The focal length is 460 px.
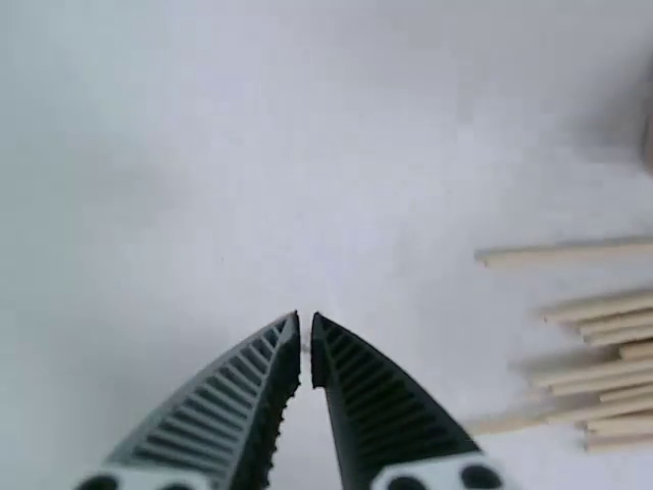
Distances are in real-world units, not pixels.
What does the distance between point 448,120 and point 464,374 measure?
0.376 feet

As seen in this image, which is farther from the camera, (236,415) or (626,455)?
(626,455)

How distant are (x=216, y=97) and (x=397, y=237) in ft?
0.302

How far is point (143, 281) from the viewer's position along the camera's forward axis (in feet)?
0.679

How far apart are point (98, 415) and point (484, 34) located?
24.5 centimetres

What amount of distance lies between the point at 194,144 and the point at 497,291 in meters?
0.142

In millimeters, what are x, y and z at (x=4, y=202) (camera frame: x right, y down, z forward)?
(-138, -19, 198)

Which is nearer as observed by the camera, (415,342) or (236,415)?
(236,415)

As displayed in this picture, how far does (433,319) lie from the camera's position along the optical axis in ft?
0.675

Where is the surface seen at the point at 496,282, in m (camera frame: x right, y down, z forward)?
(0.073, 0.015, 0.199)

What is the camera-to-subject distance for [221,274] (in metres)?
0.204

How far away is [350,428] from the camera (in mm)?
89

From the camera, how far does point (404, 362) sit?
0.702 ft

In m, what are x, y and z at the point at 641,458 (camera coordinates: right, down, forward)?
(0.156, 0.105, 0.227)

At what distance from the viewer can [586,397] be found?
0.706 ft

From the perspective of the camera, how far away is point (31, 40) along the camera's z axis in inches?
6.99

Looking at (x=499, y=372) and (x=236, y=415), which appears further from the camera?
(x=499, y=372)

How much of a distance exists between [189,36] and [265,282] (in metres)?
0.103

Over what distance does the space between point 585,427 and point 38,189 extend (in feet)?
0.888

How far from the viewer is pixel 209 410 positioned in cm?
9.0

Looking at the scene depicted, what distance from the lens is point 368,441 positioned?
3.35 inches
